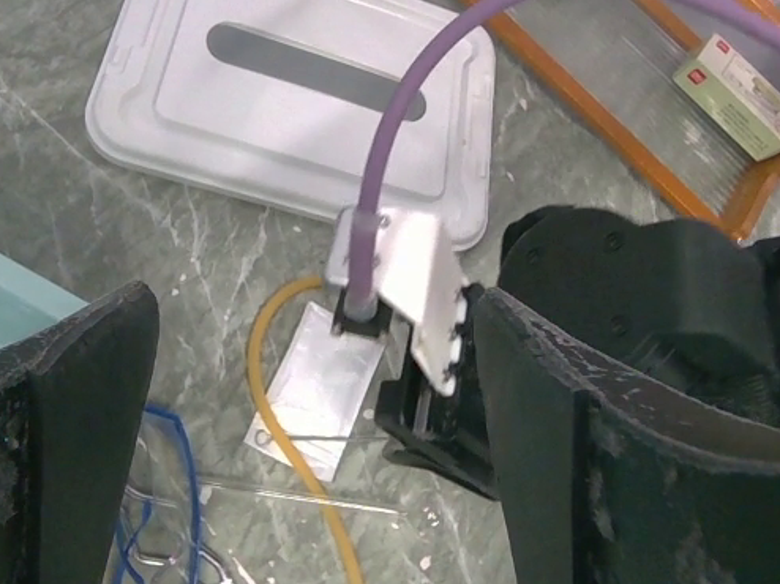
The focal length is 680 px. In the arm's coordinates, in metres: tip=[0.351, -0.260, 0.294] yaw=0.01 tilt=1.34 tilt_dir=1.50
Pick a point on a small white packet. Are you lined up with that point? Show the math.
Small white packet: pixel (327, 368)
Where the gripper would land if lowered vertically: (174, 445)
Offset right in the image ≈ 0.090 m
Offset up in the image ≈ 0.052 m
Image right, in the arm's axes = (cos(yaw), sin(yaw)) = (cos(0.01), sin(0.01)) = (1.000, 0.010)
Image up, in the arm's axes = (-sin(yaw), cos(yaw)) = (-0.010, 1.000)
Move = offset right * image right + offset up * image up = 0.090 * (1.000, 0.010) + 0.052 * (-0.010, 1.000) = (0.089, 0.053) m
New position = tip + move = (0.351, -0.260) + (0.089, 0.053) = (0.440, -0.207) m
Length of the move = sqrt(0.089^2 + 0.053^2) = 0.104 m
Lined up (within 0.02 m)? 0.104 >= 0.02, so no
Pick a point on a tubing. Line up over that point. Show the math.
Tubing: pixel (360, 281)
Where the gripper would land if lowered vertically: (174, 445)
Offset right in the image ≈ 0.046 m
Offset up in the image ≈ 0.044 m
Image right, in the arm's axes = (cos(yaw), sin(yaw)) = (cos(0.01), sin(0.01)) = (1.000, 0.010)
Image up, in the arm's axes = (-sin(yaw), cos(yaw)) = (-0.010, 1.000)
Move = offset right * image right + offset up * image up = 0.046 * (1.000, 0.010) + 0.044 * (-0.010, 1.000) = (0.046, 0.044) m
New position = tip + move = (0.351, -0.260) + (0.046, 0.044) = (0.397, -0.216) m
Length of the move = sqrt(0.046^2 + 0.044^2) = 0.064 m
Lined up already (within 0.02 m)? 0.064 >= 0.02, so no
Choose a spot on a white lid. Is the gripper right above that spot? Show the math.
White lid: pixel (248, 24)
Where the gripper would land if lowered vertically: (174, 445)
Offset right in the image ≈ 0.017 m
Offset up in the image ≈ 0.293 m
Image right, in the arm's axes = (cos(yaw), sin(yaw)) = (cos(0.01), sin(0.01)) = (1.000, 0.010)
Image up, in the arm's axes = (-sin(yaw), cos(yaw)) = (-0.010, 1.000)
Move = offset right * image right + offset up * image up = 0.017 * (1.000, 0.010) + 0.293 * (-0.010, 1.000) = (0.014, 0.293) m
New position = tip + move = (0.351, -0.260) + (0.014, 0.293) = (0.365, 0.033) m
Length of the move = sqrt(0.014^2 + 0.293^2) = 0.293 m
Lined up (within 0.02 m)? 0.293 >= 0.02, so no
